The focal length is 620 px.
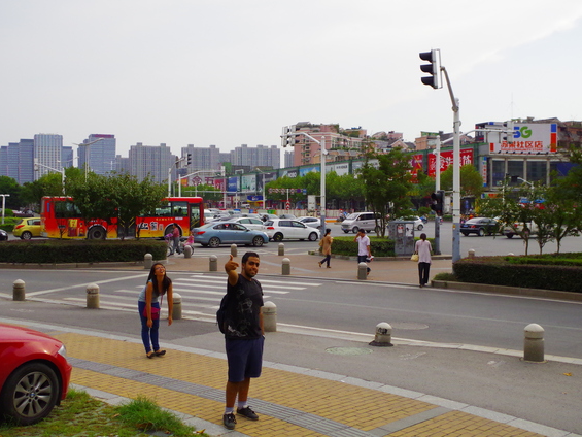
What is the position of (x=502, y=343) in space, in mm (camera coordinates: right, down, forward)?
(3831, 2271, 11367)

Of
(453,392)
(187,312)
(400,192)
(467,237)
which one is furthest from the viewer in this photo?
(467,237)

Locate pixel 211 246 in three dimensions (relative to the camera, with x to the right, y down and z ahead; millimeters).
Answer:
(-4707, 1682, 36937)

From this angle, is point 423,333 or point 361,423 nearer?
point 361,423

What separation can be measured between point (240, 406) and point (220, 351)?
3.88m

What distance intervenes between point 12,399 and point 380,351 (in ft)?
19.9

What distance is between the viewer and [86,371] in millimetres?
8321

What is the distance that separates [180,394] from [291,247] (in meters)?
30.3

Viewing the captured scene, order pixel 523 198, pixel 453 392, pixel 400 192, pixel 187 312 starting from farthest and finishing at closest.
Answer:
pixel 400 192 → pixel 523 198 → pixel 187 312 → pixel 453 392

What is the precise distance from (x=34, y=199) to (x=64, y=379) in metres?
72.2

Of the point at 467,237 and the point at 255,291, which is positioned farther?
the point at 467,237

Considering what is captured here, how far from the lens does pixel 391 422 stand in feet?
20.8

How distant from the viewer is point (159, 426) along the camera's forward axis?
19.0 ft

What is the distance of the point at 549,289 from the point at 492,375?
390 inches

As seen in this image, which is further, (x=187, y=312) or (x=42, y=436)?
(x=187, y=312)

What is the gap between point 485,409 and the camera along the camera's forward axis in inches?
274

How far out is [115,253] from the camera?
26.6m

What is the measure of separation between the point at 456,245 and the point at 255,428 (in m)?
15.5

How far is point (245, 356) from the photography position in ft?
19.9

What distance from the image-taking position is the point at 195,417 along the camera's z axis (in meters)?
6.27

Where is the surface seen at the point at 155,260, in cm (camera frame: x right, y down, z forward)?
(-592, 182, 2704)

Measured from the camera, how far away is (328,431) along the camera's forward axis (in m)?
6.02

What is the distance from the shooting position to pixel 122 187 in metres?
28.7
